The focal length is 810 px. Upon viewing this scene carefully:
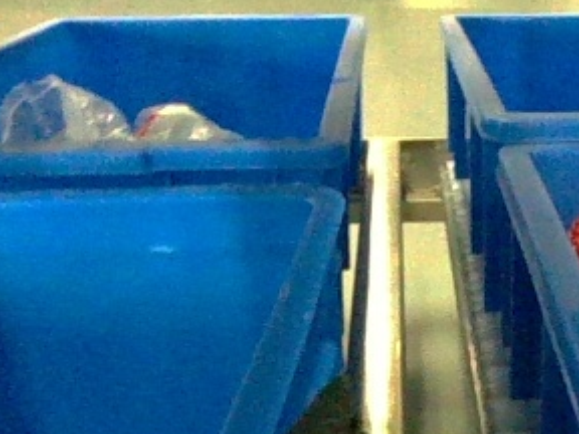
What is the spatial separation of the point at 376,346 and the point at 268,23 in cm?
48.0

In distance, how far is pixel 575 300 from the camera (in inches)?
11.91

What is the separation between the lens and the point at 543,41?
90.6 cm

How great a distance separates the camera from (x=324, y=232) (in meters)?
0.362

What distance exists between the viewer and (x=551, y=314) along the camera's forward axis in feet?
1.012

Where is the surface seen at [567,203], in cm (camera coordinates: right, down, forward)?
(17.4, -0.8, 48.2)

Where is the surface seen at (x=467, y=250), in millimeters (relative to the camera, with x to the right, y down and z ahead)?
(159, 30, 704)

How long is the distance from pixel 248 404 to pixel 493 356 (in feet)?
1.183

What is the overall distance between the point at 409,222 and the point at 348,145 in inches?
19.92

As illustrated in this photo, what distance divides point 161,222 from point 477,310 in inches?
12.04

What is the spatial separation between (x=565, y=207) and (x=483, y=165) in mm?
62

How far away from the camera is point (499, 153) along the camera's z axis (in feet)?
1.542

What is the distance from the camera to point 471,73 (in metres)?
0.612

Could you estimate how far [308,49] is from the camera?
36.89 inches

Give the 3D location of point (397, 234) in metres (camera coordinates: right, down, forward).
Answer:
(0.103, 0.016, 0.762)

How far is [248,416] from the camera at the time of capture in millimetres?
245

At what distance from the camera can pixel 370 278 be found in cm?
68.5

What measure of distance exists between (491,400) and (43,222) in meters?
0.302
